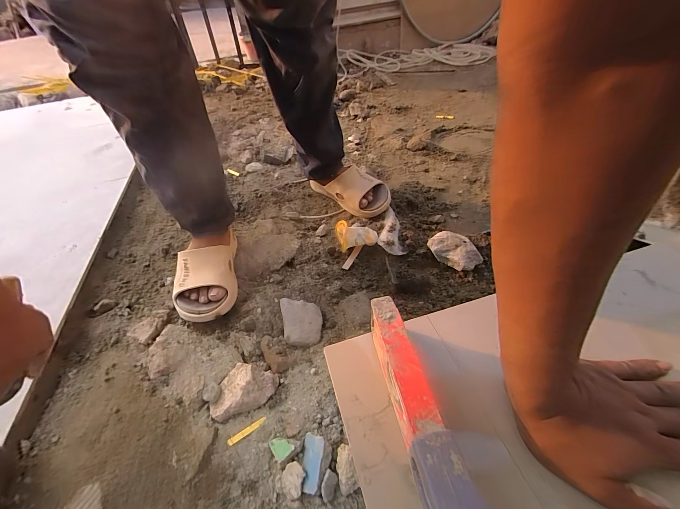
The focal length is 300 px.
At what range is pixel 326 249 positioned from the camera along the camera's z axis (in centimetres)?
66.5

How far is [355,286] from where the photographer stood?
0.59 metres

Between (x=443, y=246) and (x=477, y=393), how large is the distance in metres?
0.36

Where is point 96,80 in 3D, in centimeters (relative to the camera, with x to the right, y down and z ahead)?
(-30.7, -21.9, 37.6)

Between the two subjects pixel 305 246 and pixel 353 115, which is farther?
pixel 353 115

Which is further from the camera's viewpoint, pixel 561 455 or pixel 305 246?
pixel 305 246

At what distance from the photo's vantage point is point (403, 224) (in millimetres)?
671

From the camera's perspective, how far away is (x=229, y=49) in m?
2.27

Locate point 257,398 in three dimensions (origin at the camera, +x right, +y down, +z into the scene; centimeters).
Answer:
(-11.8, 20.6, 42.6)

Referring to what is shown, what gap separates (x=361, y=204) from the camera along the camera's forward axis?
0.70 metres

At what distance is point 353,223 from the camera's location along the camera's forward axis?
71.9 centimetres

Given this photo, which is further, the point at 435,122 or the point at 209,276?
the point at 435,122

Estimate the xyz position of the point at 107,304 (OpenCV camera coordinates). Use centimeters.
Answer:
(-44.7, 9.6, 57.2)

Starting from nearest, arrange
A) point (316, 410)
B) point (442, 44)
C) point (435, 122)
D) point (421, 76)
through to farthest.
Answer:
point (316, 410) → point (435, 122) → point (421, 76) → point (442, 44)

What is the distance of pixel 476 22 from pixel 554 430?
6.452 ft

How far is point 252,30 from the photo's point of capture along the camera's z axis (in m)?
0.54

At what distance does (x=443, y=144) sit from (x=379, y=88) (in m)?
0.58

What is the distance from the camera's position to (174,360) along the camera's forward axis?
0.48 metres

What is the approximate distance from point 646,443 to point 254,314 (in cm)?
49.0

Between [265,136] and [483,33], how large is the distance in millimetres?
1363

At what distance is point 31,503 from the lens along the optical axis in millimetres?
345

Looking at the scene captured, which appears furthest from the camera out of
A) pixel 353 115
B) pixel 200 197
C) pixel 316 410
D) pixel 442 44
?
pixel 442 44

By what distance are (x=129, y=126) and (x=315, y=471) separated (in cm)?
52.5
